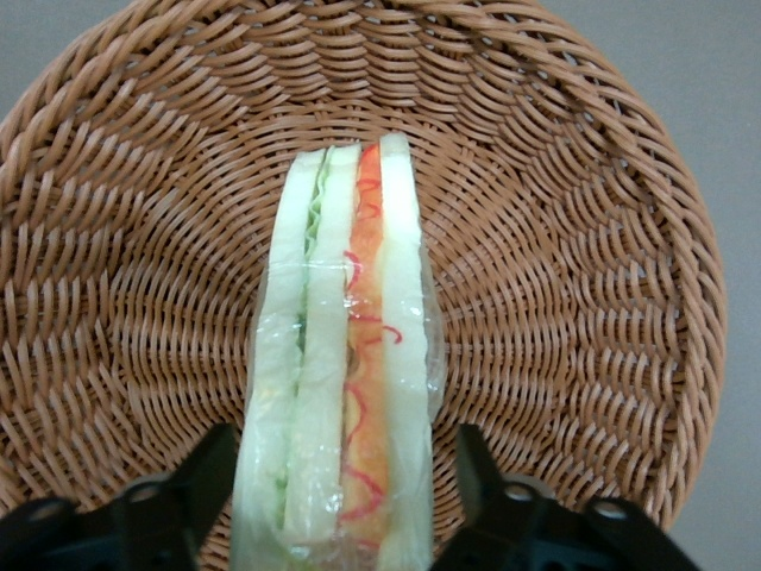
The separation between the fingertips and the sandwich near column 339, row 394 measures 5.1 centimetres.
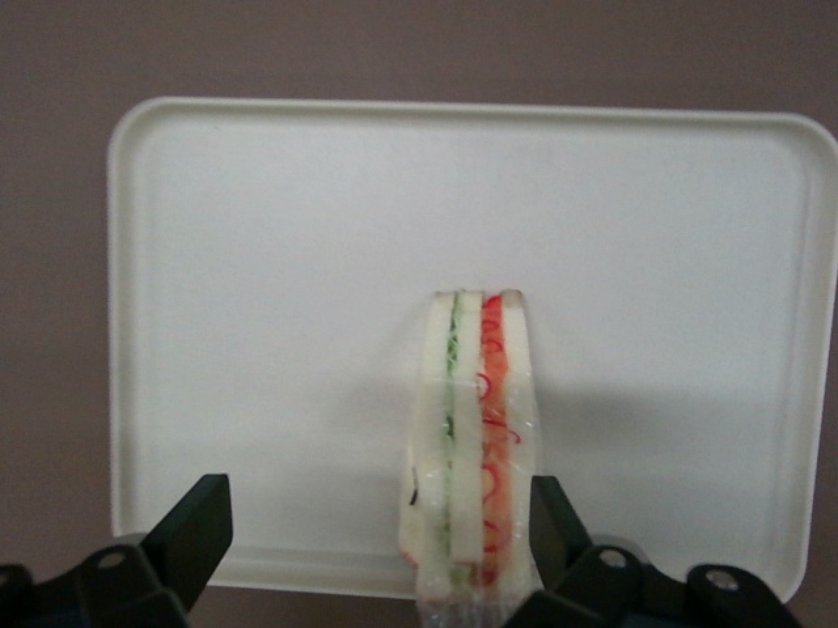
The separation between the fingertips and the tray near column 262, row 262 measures 16.1 centimetres.
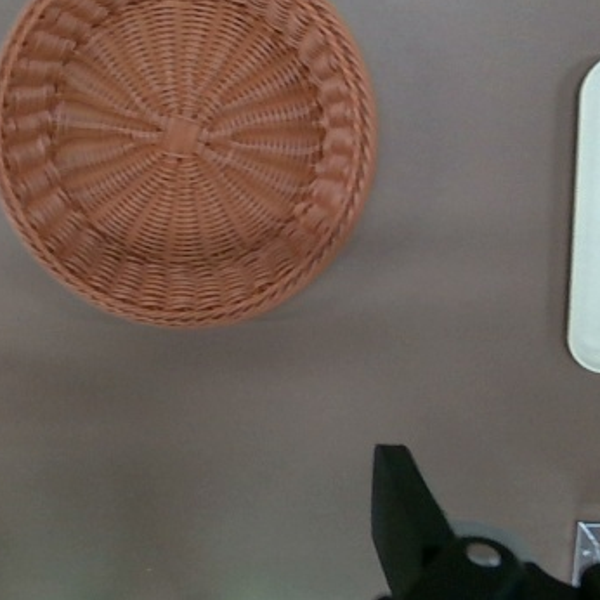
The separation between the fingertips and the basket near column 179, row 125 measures 40.4 centimetres.
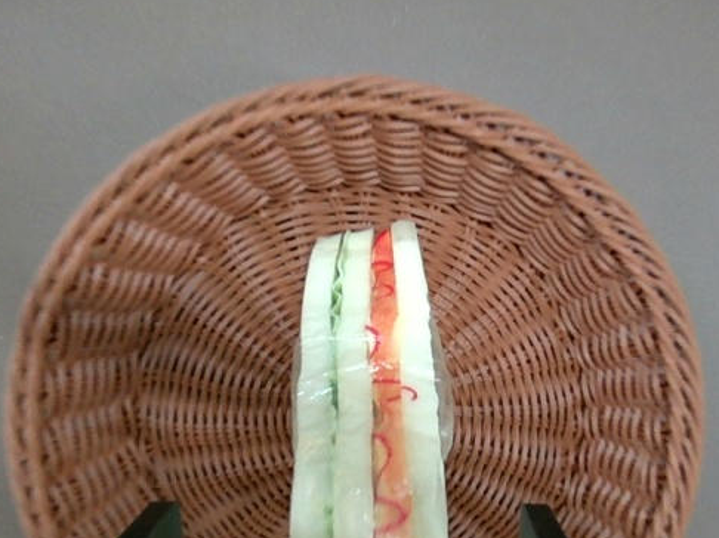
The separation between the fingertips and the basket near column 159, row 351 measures 16.1 centimetres.
